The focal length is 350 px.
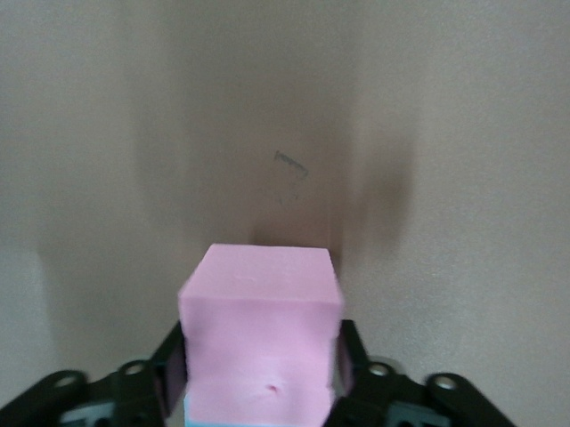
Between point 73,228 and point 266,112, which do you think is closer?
point 266,112

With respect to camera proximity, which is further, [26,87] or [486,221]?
[26,87]

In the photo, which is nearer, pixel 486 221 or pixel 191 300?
pixel 191 300

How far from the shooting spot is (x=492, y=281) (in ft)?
0.56

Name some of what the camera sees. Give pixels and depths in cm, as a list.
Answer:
- pink block [261, 338]: 13.2 cm

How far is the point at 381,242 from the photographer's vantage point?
179mm

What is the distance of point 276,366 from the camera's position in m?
0.14

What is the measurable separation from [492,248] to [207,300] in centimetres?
13.6

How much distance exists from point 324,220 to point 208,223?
0.220 feet

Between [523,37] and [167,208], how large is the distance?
193 millimetres

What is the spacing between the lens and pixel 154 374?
4.40 inches

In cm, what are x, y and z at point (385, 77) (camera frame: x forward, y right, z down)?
(16.1, 4.6, -6.5)

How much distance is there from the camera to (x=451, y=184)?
165mm

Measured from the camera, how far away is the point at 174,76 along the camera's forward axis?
0.18m

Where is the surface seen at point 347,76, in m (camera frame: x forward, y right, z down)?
(0.164, 0.029, -0.068)

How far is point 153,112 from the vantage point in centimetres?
19.1

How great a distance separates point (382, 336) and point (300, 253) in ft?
0.23

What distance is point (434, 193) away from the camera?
168mm
